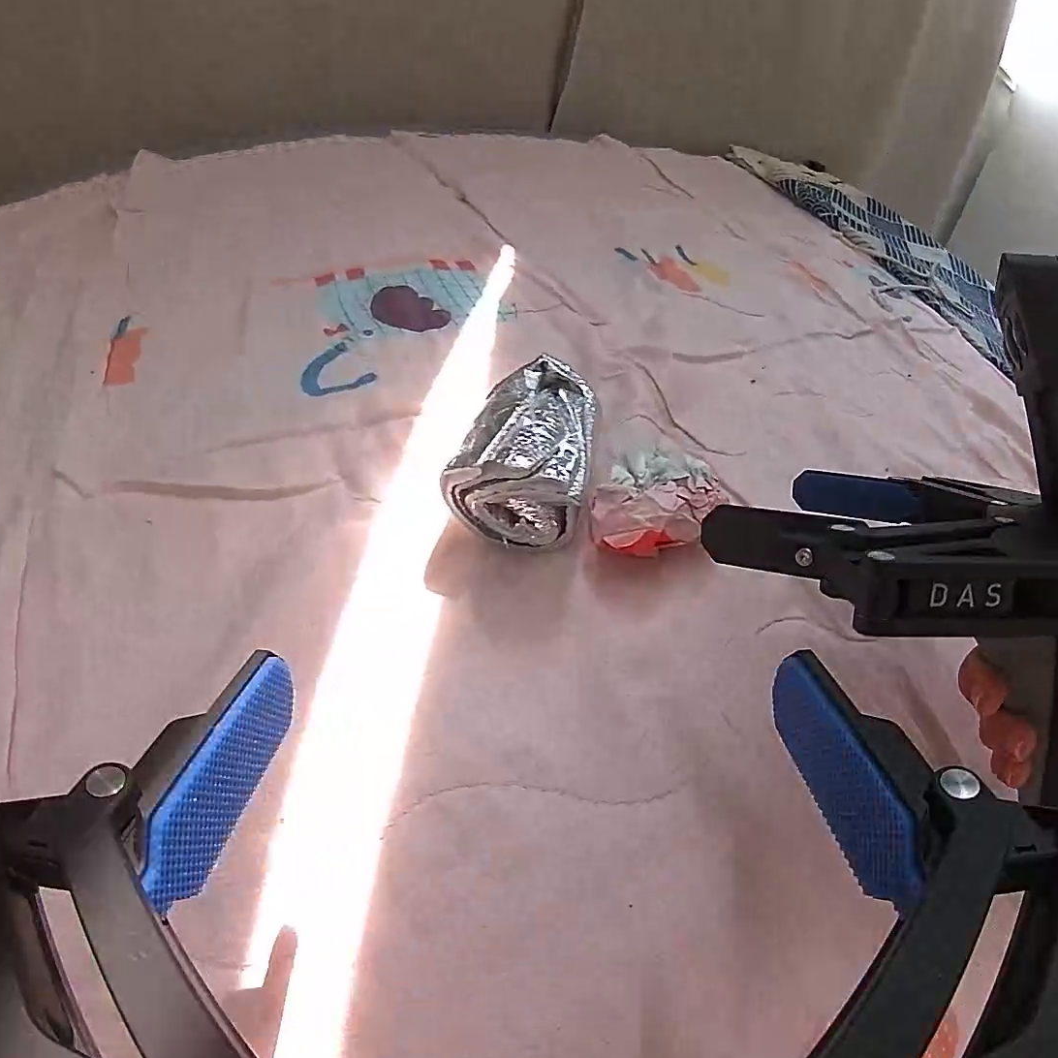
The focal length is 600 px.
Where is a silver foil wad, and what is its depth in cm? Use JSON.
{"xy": [518, 478], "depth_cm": 20.9}
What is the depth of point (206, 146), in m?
0.544
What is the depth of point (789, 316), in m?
0.449
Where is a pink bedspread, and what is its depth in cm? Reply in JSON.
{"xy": [136, 430], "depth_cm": 24.6}
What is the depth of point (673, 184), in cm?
65.5
